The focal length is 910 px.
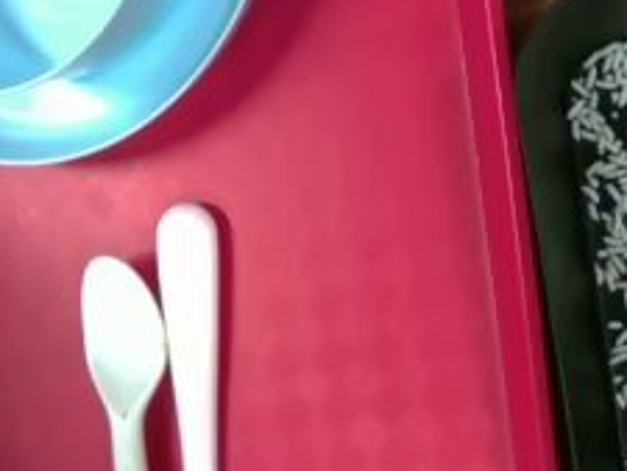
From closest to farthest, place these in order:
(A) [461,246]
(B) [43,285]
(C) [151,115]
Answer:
(A) [461,246] → (C) [151,115] → (B) [43,285]

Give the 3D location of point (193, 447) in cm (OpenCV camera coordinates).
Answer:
(-4.0, 7.3, 31.5)

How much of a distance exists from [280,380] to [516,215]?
0.347 ft

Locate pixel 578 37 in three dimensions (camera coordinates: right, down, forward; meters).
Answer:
(0.075, -0.056, 0.252)

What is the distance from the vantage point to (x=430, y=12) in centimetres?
28.1

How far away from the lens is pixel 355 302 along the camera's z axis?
0.29m

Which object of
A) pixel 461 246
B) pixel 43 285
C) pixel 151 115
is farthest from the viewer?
pixel 43 285

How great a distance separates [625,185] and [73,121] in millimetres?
186

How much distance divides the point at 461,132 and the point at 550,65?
0.04 m

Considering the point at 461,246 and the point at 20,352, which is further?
the point at 20,352

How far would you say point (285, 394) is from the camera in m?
0.30

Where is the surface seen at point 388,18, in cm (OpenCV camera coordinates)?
(2.4, -6.8, 28.6)

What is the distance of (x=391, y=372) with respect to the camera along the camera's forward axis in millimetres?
291

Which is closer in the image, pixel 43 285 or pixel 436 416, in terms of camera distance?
pixel 436 416

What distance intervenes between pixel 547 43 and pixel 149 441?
0.19m

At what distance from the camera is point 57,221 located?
336 millimetres

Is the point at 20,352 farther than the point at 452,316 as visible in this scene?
Yes

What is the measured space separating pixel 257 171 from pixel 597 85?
0.11 m

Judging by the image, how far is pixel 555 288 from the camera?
0.817ft

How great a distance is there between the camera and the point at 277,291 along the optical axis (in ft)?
1.00

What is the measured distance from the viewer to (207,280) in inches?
12.17

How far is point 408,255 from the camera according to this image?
287 millimetres

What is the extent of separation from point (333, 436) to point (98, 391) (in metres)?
0.09
